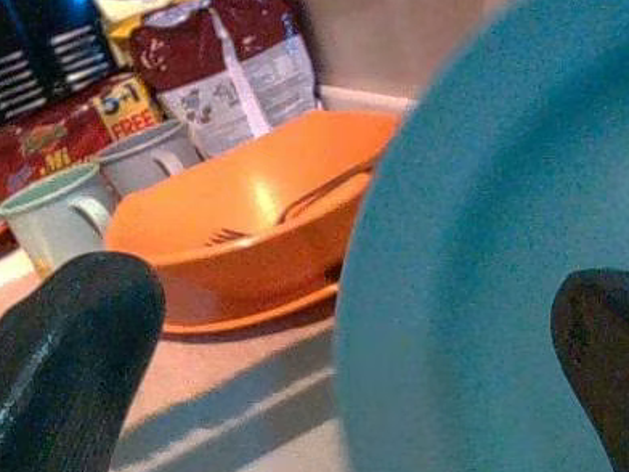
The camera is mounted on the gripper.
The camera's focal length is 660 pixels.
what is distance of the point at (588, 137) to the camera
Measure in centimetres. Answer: I'd say 15.1 centimetres.
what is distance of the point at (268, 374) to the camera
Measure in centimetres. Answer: I'd say 31.1 centimetres.
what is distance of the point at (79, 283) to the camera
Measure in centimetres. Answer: I'd say 8.2 centimetres.
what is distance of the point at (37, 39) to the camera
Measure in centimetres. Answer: I'd say 77.4 centimetres.
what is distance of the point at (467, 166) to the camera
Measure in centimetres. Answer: I'd say 15.4 centimetres.
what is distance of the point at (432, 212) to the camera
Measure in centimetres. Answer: I'd say 15.5 centimetres.
